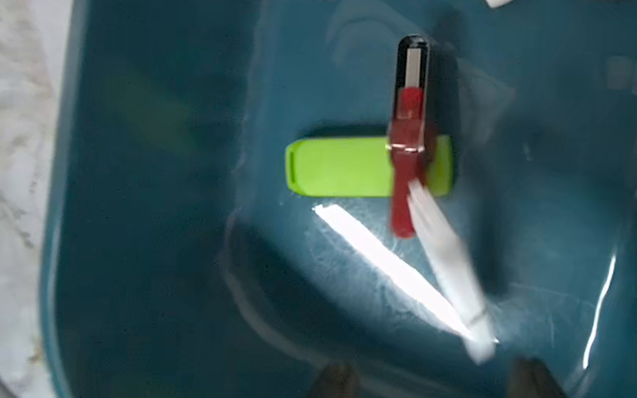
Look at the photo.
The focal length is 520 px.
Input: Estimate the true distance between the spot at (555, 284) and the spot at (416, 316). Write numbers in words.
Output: five centimetres
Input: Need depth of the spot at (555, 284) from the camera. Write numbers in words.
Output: sixteen centimetres
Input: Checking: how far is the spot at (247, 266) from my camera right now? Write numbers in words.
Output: twenty-one centimetres
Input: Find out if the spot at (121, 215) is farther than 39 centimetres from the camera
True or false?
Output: false
